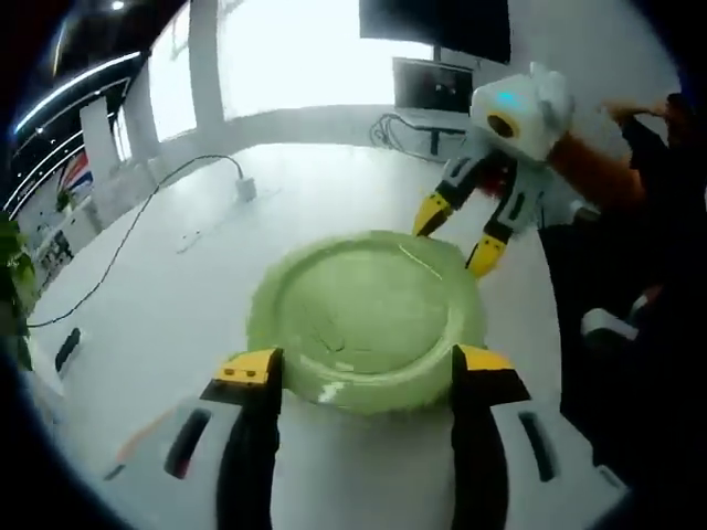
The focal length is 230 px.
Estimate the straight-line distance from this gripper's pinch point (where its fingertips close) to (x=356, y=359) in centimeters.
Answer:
1.2

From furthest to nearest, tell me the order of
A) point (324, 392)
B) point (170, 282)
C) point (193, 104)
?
point (193, 104)
point (170, 282)
point (324, 392)

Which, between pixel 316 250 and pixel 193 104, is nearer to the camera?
pixel 316 250

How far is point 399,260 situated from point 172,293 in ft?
1.036

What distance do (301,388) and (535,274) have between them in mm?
340

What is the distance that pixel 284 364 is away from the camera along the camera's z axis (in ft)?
0.396

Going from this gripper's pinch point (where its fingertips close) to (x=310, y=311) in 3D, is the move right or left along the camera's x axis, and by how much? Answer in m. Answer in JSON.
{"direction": "left", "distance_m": 0.033}

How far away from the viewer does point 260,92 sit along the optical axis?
1.404 m

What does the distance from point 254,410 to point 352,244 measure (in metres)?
0.170

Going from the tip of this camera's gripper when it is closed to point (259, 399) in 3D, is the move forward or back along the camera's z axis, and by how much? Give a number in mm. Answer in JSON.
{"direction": "back", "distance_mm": 57}

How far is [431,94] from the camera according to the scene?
0.758 meters

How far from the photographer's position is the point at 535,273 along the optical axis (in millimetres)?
279

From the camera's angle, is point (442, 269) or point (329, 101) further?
point (329, 101)

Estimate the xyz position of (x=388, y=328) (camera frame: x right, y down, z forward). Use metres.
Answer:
(0.018, 0.048, 0.150)

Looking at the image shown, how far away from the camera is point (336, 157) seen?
0.745m

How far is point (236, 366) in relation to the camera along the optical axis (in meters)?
0.088

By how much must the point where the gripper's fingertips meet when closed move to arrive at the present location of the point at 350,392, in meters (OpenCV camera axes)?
(-0.003, 0.022, -0.014)

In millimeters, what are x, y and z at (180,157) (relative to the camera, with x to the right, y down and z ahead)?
(-2533, -1395, 2298)

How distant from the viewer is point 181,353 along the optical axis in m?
0.184

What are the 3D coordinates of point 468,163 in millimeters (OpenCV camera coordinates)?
(102, -89, 193)

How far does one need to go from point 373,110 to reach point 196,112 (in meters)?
2.148

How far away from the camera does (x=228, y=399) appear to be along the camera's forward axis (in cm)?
6.4

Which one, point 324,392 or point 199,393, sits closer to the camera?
point 324,392

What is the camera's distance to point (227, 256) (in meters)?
0.321

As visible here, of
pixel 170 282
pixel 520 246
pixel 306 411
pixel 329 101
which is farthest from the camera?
pixel 329 101

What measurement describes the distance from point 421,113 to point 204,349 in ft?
3.079

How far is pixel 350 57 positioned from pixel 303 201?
1266mm
